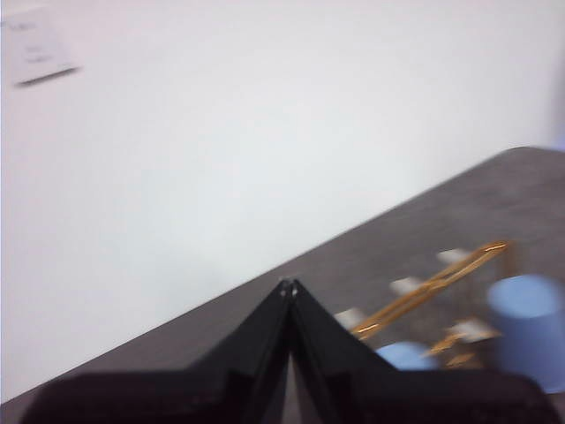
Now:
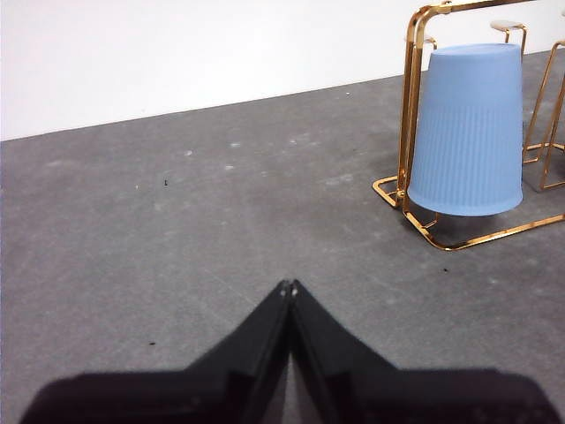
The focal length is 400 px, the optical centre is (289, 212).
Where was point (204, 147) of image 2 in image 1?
hidden
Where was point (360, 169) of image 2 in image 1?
hidden
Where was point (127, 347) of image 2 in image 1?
out of view
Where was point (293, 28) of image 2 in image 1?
[234, 235]
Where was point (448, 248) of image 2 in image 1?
out of view
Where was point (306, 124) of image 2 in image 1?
hidden
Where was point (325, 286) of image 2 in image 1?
out of view
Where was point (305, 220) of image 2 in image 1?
out of view
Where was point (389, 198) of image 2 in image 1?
out of view
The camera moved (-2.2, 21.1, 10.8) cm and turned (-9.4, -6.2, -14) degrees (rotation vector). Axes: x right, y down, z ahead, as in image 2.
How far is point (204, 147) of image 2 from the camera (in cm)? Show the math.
Match in image 1: hidden, so can't triangulate
Depth by eye ≈ 55.6 cm
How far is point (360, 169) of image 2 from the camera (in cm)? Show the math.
Match in image 1: hidden, so can't triangulate
Depth by eye ≈ 45.9 cm
